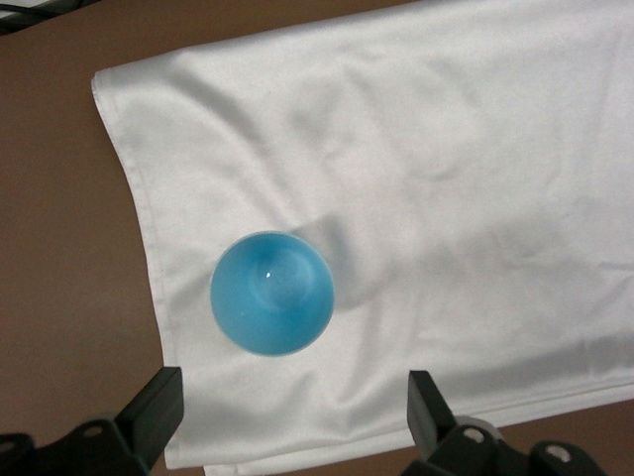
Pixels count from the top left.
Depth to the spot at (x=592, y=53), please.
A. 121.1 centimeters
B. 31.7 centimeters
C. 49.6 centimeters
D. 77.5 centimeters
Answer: B
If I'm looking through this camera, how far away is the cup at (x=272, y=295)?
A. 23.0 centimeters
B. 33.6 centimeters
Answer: A
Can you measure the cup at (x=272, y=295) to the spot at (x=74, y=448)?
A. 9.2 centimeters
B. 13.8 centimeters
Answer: B
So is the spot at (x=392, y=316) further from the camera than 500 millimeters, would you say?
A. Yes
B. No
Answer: B
